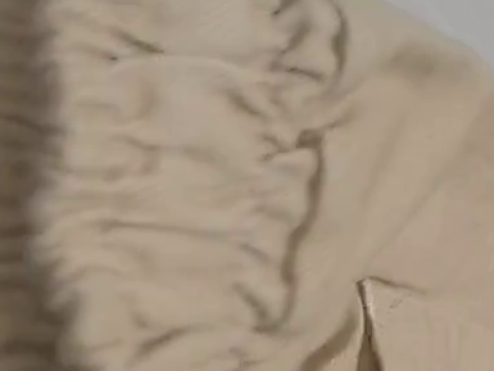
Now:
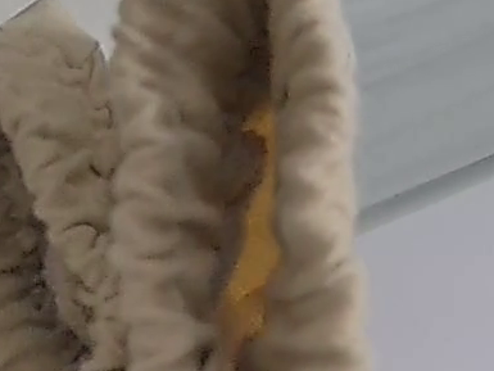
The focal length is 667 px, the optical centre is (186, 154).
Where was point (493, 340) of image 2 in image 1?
out of view
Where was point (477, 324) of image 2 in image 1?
out of view
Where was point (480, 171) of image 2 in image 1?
out of view
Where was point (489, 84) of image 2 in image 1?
out of view
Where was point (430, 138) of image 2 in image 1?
out of view
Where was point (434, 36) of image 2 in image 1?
out of view
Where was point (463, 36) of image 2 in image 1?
out of view
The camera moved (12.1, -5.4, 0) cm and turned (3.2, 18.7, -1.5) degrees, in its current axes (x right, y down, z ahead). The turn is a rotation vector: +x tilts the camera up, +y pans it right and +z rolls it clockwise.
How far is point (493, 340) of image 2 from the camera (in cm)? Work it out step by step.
Same point in image 1: out of view, so can't triangulate
Depth ≈ 187.8 cm
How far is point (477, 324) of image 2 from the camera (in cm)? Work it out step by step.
Same point in image 1: out of view, so can't triangulate
Depth ≈ 191.8 cm
